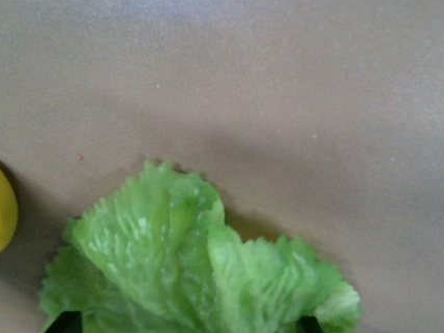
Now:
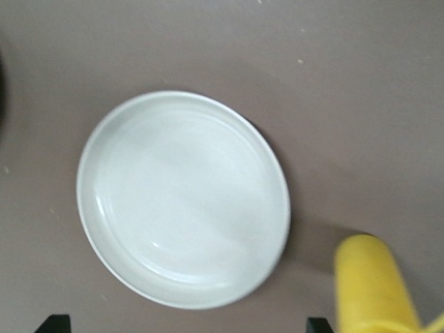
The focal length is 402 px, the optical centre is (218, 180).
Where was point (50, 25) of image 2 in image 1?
out of view
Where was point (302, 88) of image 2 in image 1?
out of view
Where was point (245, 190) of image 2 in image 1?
out of view
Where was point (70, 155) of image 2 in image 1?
out of view
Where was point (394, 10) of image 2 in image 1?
out of view
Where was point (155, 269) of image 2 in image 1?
out of view
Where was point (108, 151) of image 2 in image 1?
out of view
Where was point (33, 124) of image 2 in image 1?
out of view
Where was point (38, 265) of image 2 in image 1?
out of view
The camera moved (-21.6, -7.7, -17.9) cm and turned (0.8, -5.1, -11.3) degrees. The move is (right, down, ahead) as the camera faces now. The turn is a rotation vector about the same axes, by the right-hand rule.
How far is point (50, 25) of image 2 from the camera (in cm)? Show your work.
Match in image 1: out of view, so can't triangulate
Depth ≈ 37.4 cm
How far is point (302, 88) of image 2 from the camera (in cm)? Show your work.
Match in image 1: out of view, so can't triangulate
Depth ≈ 33.0 cm
